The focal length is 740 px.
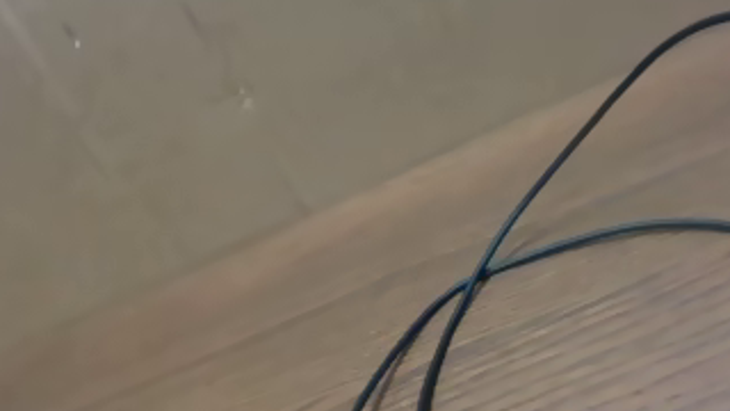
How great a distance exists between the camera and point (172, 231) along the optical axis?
68.7cm

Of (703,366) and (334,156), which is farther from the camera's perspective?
(334,156)

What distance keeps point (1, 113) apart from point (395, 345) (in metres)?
0.434

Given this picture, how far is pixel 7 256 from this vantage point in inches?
27.89

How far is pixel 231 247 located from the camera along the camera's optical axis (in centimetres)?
69.0

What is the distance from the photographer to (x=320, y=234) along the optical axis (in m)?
0.619

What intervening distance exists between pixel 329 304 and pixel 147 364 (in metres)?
0.169

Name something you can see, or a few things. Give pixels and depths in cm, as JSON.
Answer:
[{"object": "cardboard wall", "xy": [188, 28], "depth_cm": 60.3}]

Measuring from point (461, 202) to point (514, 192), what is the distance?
0.042 metres

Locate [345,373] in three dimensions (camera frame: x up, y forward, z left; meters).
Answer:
(-0.100, 0.440, 0.012)

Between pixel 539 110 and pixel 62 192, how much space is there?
1.416ft

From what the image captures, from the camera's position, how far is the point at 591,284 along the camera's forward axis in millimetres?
399

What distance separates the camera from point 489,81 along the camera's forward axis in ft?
1.997

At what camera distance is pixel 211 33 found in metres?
0.603

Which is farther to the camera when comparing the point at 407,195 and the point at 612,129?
the point at 407,195

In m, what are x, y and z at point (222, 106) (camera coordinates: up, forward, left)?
(0.084, 0.631, 0.122)

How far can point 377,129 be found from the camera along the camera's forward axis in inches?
24.87

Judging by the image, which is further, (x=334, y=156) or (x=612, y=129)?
(x=334, y=156)
